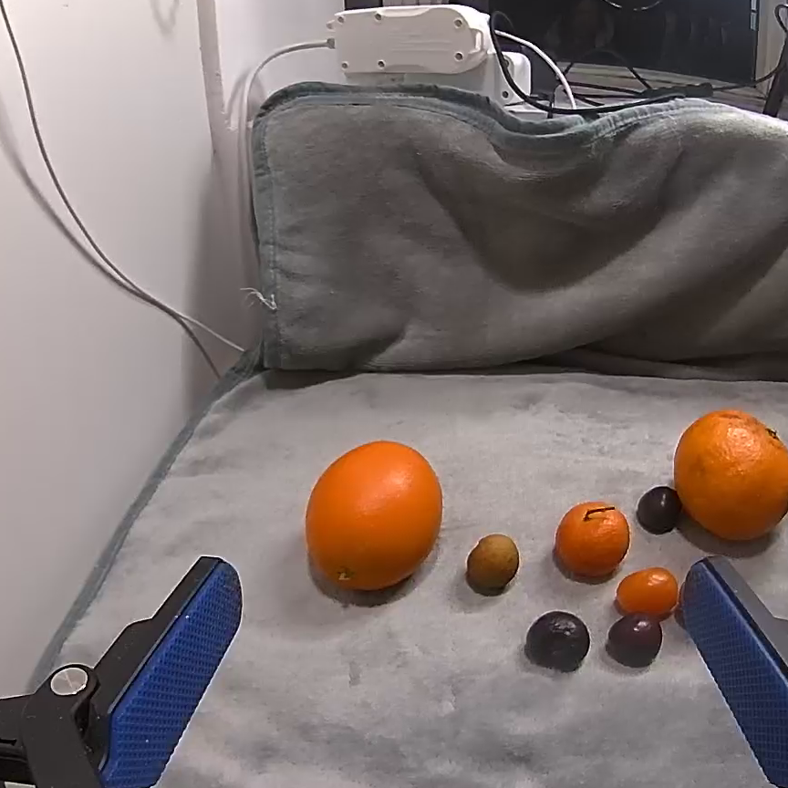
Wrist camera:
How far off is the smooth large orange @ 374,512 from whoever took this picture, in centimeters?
Approximately 24.0 cm
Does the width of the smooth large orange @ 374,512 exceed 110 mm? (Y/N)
N
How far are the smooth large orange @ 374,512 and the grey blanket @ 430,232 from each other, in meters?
Approximately 0.217 m
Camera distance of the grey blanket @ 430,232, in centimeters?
Approximately 37.8 cm
